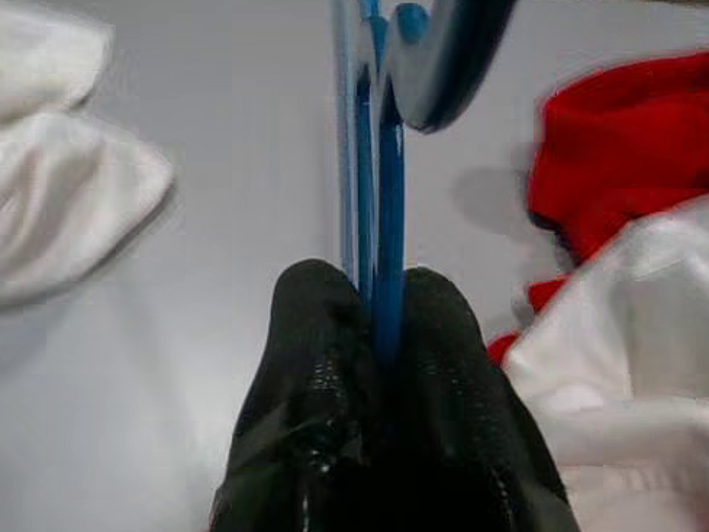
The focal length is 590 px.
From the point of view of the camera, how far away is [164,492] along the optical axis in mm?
165

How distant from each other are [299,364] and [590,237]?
19.6 cm

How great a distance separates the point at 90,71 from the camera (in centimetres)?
38.1

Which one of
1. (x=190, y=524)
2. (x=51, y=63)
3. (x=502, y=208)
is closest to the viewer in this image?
(x=190, y=524)

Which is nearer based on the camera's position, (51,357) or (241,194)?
(51,357)

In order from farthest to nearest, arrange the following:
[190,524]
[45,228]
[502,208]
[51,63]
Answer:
1. [51,63]
2. [502,208]
3. [45,228]
4. [190,524]

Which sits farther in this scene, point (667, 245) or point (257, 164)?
point (257, 164)

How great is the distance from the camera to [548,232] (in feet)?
0.906

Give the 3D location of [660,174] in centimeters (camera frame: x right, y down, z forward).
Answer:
(11.8, -3.6, 23.2)

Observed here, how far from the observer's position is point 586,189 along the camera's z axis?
246mm

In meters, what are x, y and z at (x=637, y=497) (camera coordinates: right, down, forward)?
(0.063, 0.052, 0.136)

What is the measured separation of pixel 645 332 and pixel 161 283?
17.0 centimetres

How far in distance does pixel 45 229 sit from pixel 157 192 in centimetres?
6.3

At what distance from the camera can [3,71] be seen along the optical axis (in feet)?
0.978

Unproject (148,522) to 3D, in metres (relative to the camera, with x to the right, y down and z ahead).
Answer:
(-0.057, 0.070, 0.158)

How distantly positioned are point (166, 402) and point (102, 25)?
38.7 centimetres

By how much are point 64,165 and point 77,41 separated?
242mm

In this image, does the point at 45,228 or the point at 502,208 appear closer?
the point at 45,228

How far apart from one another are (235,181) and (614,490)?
21.5 cm

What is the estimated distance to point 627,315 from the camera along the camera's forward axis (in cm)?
16.9

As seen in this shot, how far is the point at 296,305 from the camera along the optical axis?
0.077m

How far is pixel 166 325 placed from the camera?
21.3cm

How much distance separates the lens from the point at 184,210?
267 millimetres
